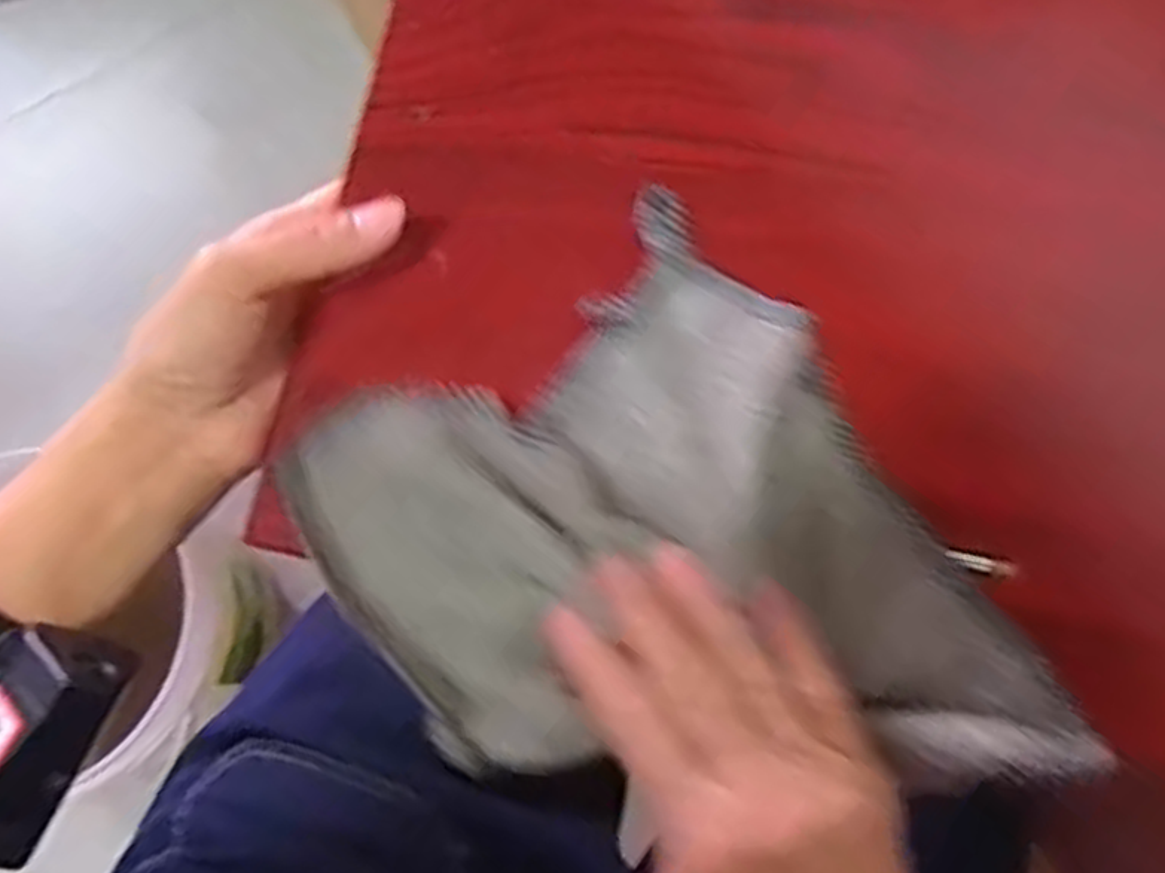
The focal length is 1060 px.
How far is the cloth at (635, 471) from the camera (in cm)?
31.7
